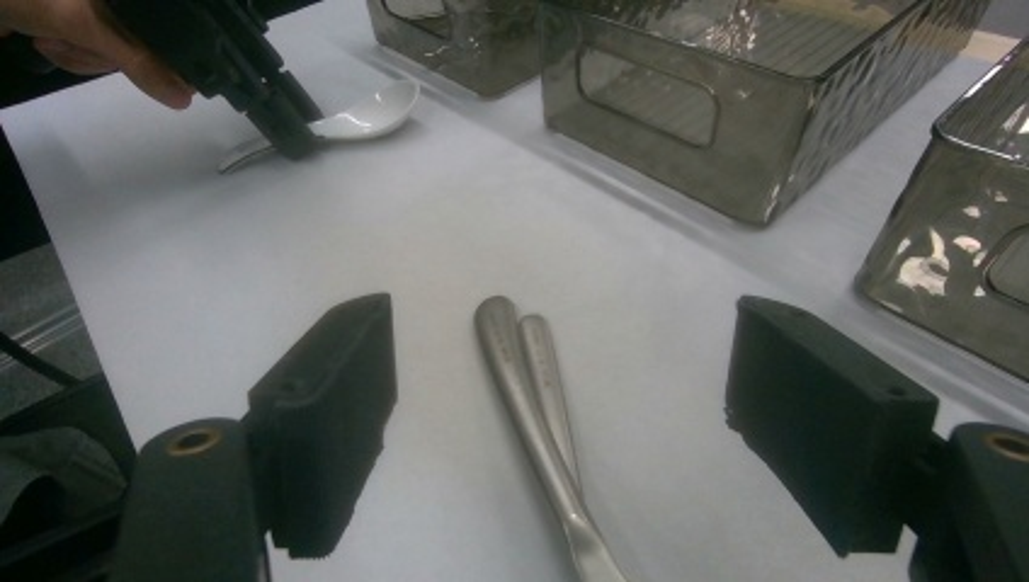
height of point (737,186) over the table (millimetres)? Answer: 22 millimeters
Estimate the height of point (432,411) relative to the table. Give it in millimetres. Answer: 0 millimeters
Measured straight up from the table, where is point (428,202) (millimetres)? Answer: 0 millimeters
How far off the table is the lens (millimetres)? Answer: 182 millimeters
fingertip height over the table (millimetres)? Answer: 93 millimeters
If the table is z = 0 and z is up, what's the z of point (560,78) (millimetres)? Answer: 37 millimeters
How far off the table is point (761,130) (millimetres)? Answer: 53 millimeters
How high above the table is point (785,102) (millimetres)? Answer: 68 millimeters
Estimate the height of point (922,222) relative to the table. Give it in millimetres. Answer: 47 millimeters
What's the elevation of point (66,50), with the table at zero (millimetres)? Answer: 82 millimeters
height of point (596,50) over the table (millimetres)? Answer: 61 millimeters
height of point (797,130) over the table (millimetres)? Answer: 56 millimeters
